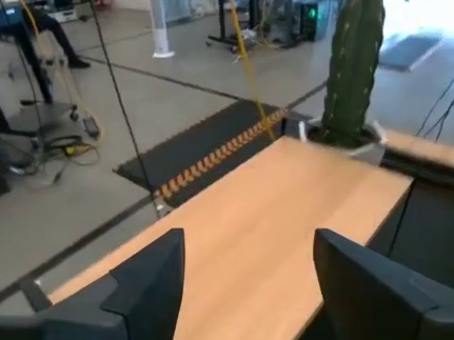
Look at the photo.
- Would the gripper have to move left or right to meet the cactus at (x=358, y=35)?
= right
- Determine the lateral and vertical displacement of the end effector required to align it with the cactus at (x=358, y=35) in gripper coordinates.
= Right by 6.8 in, then up by 3.5 in
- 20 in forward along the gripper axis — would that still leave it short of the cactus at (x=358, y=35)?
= Nope
